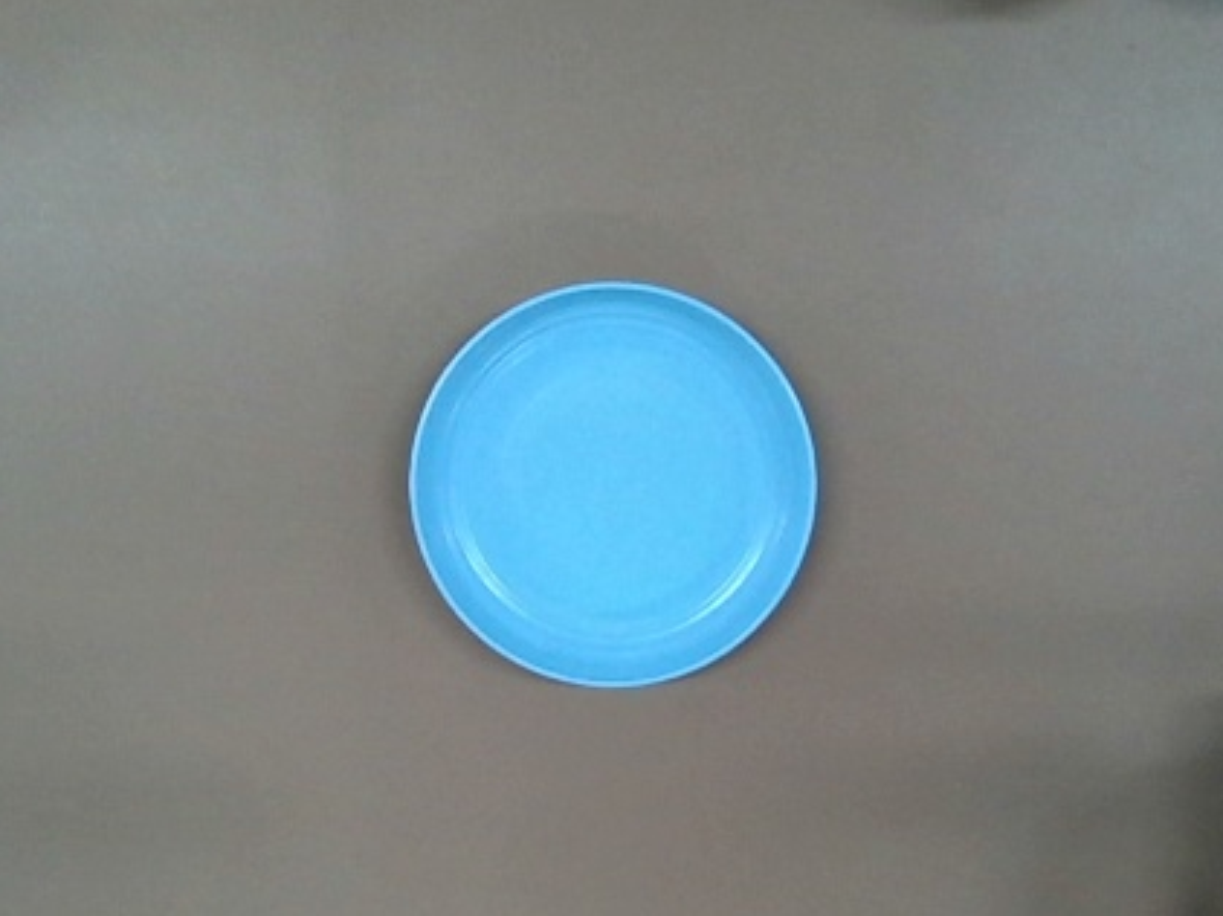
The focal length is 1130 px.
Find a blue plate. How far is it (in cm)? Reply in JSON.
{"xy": [615, 482], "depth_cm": 56.0}
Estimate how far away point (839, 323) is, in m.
0.548
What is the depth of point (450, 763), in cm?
59.9
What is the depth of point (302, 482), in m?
0.569
